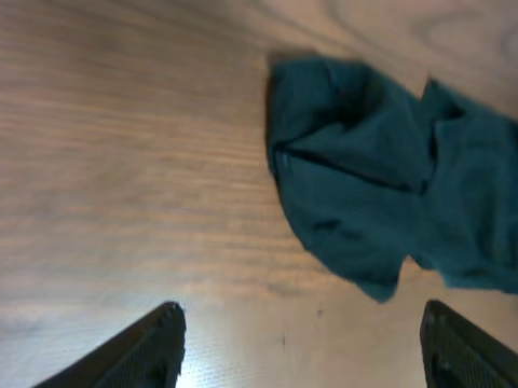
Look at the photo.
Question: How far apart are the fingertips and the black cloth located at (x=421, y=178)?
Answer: About 254mm.

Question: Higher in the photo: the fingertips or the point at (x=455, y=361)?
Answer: The fingertips.

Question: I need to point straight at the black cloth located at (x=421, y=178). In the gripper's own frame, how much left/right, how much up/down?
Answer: Right 113mm, down 54mm.

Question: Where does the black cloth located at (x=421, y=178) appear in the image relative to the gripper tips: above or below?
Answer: Above.

